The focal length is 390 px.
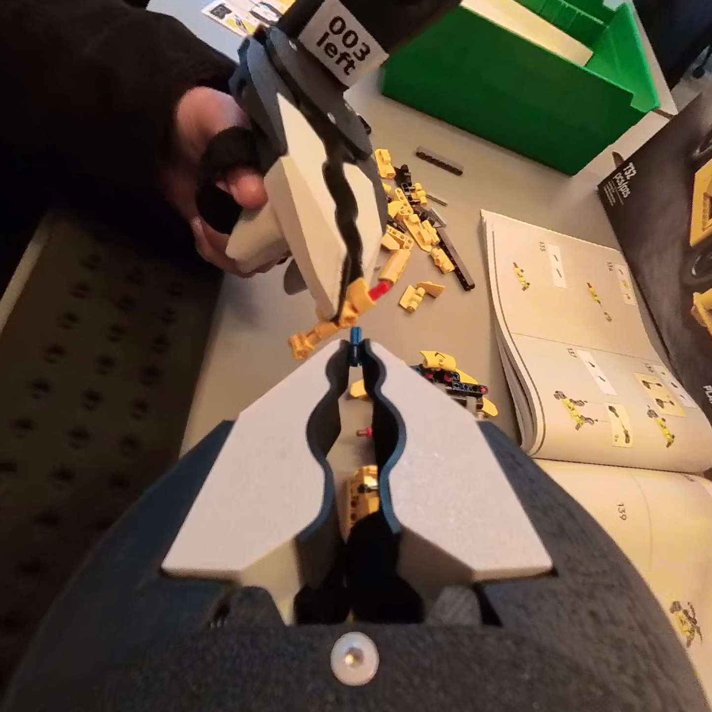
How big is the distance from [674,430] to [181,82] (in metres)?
0.43

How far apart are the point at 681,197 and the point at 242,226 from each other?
470 millimetres

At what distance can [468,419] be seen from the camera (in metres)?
0.09

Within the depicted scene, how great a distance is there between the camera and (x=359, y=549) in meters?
0.23

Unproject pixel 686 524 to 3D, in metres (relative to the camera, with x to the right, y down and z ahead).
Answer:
(0.261, 0.134, 0.298)

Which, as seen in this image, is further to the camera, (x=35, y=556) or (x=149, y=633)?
(x=35, y=556)

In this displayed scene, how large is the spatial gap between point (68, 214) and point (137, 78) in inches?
3.64

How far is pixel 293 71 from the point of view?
19.3 centimetres

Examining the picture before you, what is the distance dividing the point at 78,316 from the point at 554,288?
1.327 ft

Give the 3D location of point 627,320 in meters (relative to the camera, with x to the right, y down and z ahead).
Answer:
(0.289, -0.036, 0.420)

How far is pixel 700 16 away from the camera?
0.84 m

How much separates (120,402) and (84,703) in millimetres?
204

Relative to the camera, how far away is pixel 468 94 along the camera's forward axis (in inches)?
17.54

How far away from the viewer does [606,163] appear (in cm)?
55.3

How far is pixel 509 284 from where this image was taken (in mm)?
388

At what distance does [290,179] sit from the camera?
0.16 metres

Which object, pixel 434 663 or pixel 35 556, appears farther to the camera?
pixel 35 556

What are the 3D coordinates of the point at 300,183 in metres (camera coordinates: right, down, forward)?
(-0.021, -0.065, 0.158)

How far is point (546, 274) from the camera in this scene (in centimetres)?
41.1

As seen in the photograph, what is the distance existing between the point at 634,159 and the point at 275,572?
59.1 cm
